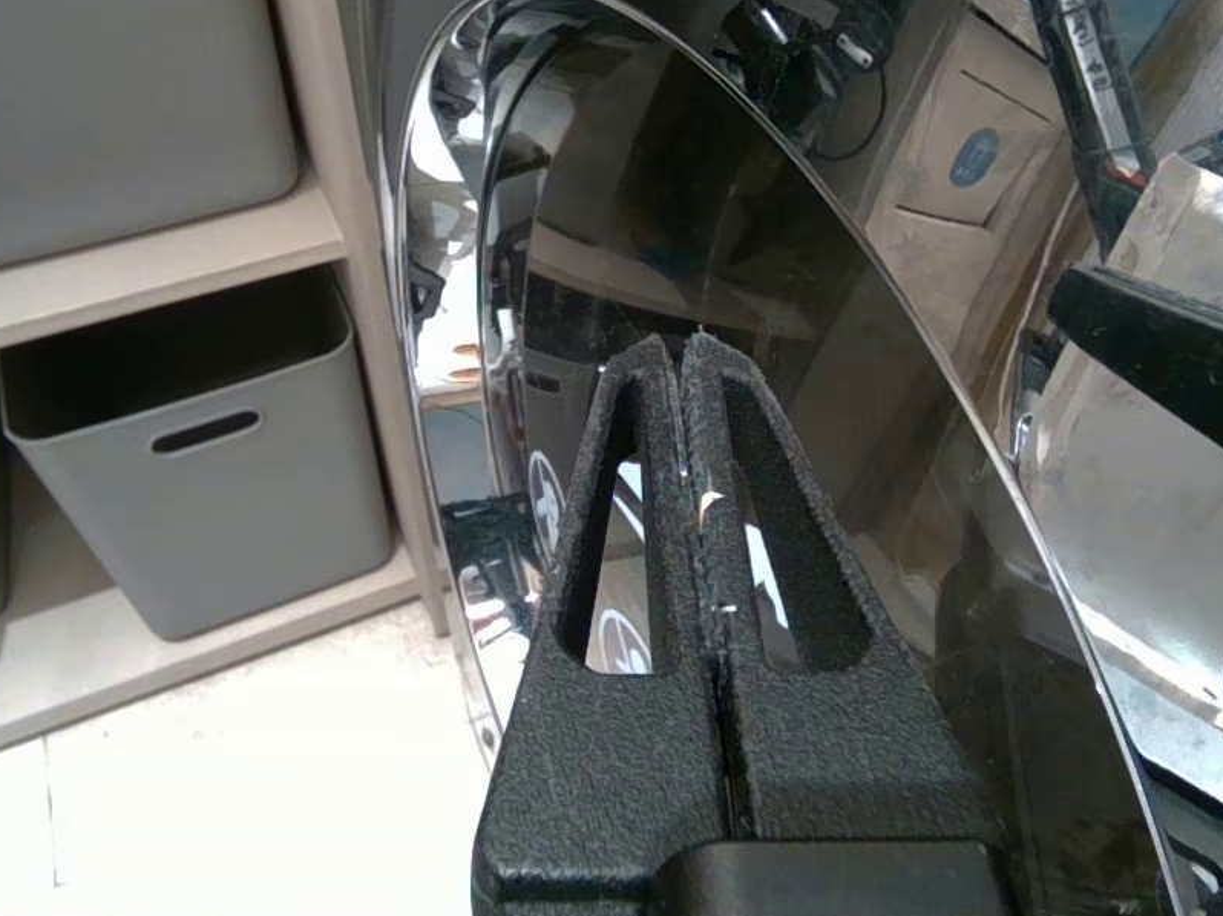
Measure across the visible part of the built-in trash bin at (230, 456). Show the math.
Physical span ≈ 23.6 cm
Endpoints: (59, 503), (367, 420)
Span in the image = √((367 − 59)² + (503 − 420)²) = 319 px
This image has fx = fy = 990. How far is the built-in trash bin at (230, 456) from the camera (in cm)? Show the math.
Distance = focal length × physical span ÷ span in the image = 990 × 23.6 ÷ 319 = 73.2 cm
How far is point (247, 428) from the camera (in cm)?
76.1
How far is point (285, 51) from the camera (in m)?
0.636
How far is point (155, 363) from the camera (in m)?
0.860
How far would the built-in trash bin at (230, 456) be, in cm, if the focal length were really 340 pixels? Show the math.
Distance = focal length × physical span ÷ span in the image = 340 × 23.6 ÷ 319 = 25.2 cm
